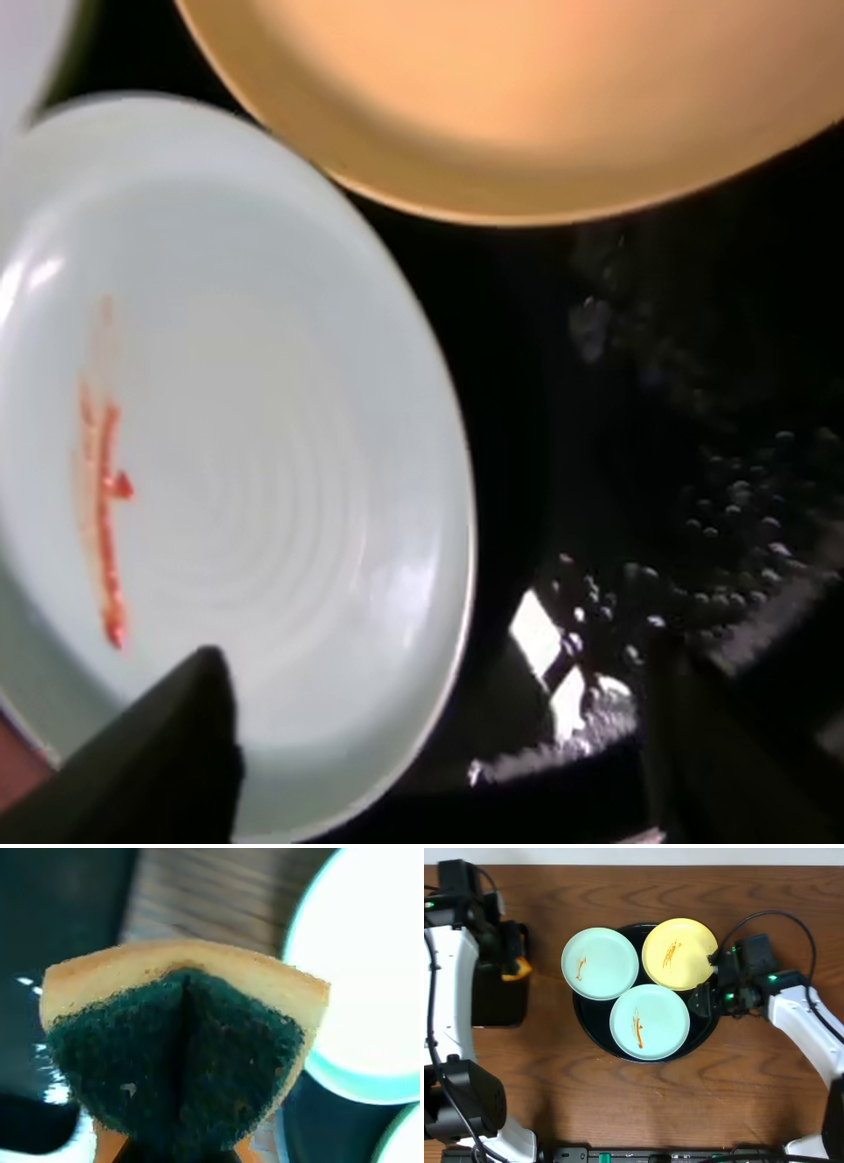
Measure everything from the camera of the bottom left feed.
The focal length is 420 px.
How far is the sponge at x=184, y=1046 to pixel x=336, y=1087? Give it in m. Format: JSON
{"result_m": 0.224}
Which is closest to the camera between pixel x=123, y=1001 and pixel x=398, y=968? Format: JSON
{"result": "pixel x=123, y=1001"}
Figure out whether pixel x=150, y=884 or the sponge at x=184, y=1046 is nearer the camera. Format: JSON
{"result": "sponge at x=184, y=1046"}
